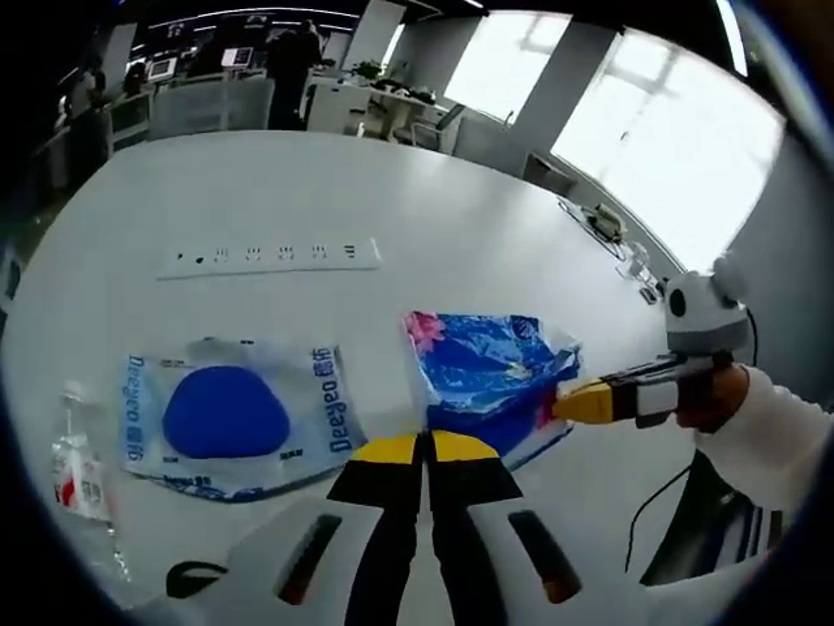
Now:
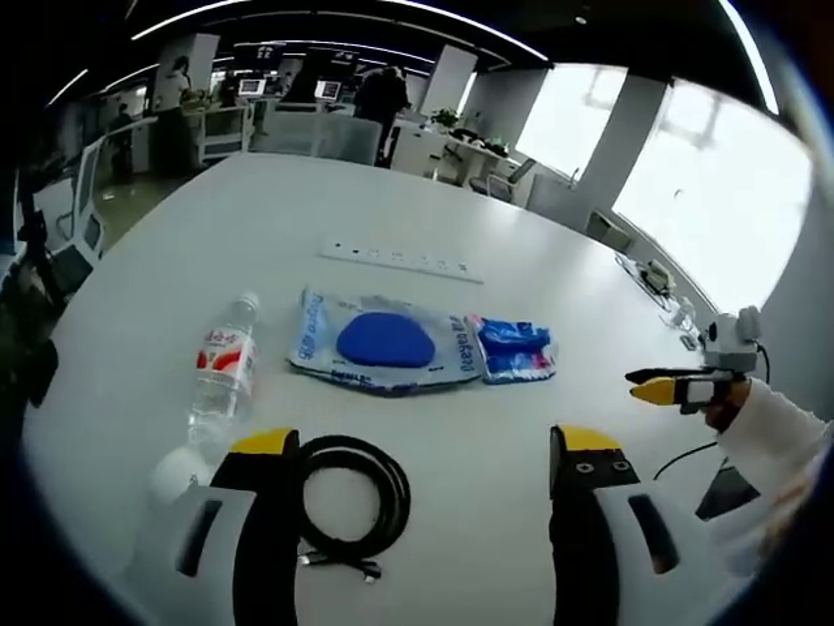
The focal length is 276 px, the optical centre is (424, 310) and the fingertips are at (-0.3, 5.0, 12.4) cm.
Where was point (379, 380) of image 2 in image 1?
[221, 480]
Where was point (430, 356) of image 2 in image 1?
[283, 433]
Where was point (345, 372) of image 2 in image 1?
[177, 476]
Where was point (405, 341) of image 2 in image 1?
[245, 410]
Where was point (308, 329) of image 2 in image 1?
[128, 418]
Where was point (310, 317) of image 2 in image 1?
[129, 399]
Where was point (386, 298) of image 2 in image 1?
[219, 339]
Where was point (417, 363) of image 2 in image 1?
[264, 447]
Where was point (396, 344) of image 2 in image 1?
[234, 419]
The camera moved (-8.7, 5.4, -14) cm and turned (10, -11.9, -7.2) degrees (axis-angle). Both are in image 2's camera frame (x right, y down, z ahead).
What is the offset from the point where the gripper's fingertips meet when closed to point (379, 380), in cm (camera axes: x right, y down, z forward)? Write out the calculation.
Same point in image 1: (221, 480)
Lens distortion: too large to triangulate
Depth ~ 27.0 cm
Right of the camera ~ -4.6 cm
Down from the camera ~ 7.0 cm
Offset = (right, down, depth) - fingertips = (-4.6, 7.0, 27.0) - (-0.3, 5.0, 12.4) = (-4.3, 2.0, 14.6) cm
Would the fingertips close on that exact spot? no
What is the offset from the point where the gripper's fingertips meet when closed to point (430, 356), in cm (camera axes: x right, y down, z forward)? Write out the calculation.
Same point in image 1: (283, 433)
Lens distortion: too large to triangulate
Depth ~ 30.7 cm
Right of the camera = (x - centre x) * depth / focal length = (430 - 424) * 30.7 / 276 = 0.7 cm
Down from the camera = (y - centre y) * depth / focal length = (356 - 310) * 30.7 / 276 = 5.1 cm
Offset = (right, down, depth) - fingertips = (0.7, 5.1, 30.7) - (-0.3, 5.0, 12.4) = (1.0, 0.1, 18.3) cm
Would the fingertips close on that exact spot? no
